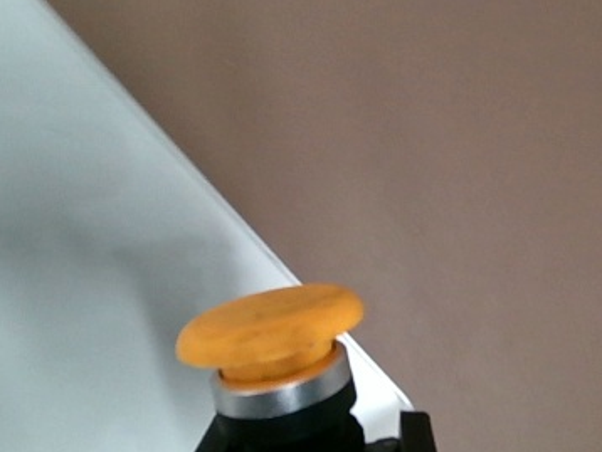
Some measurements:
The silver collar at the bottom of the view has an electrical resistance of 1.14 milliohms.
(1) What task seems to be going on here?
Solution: The tool seems to be held near or moved along a white panel, but the exact task isn't clear.
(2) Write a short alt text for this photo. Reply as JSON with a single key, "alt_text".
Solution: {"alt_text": "A rounded orange tip with a silver collar on a black base, in front of a white panel and a plain brown surface."}
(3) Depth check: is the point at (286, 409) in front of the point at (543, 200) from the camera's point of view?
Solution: Yes
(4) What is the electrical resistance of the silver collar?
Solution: 1.14 milliohms
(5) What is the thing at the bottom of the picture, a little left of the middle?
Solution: An orange rounded tip on a silver collar
